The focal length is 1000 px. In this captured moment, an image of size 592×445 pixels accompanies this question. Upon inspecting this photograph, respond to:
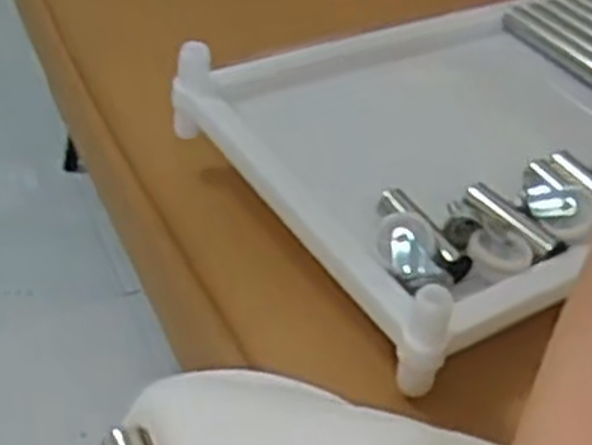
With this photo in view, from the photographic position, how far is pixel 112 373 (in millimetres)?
1121

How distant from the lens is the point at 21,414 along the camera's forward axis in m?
1.066

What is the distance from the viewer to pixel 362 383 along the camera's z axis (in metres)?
0.659

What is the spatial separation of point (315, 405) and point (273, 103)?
12.03 inches

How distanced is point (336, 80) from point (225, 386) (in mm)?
336

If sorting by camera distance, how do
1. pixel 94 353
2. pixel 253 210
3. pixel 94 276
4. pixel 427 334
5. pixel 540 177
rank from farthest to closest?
pixel 94 276
pixel 94 353
pixel 253 210
pixel 540 177
pixel 427 334

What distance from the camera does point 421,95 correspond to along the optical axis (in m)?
0.803

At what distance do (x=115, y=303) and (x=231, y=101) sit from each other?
0.527 metres

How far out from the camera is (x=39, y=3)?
1062 millimetres

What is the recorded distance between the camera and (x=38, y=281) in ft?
4.067

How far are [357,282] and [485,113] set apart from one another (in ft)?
0.881

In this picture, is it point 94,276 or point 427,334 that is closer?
point 427,334

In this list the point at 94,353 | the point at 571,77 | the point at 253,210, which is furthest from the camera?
the point at 94,353

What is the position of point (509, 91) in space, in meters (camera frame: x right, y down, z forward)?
(0.177, -0.108, 0.814)

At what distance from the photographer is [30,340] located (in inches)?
45.27

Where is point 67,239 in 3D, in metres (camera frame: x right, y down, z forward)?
(-0.301, 0.021, 1.324)

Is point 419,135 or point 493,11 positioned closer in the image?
point 419,135

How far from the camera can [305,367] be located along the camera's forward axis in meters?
0.698

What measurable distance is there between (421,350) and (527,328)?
0.085 meters

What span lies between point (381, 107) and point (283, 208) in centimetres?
18.2

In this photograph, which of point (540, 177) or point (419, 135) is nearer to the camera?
point (540, 177)

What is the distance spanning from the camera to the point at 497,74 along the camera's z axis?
829mm

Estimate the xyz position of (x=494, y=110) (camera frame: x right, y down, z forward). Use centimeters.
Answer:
(16.2, -9.1, 80.2)
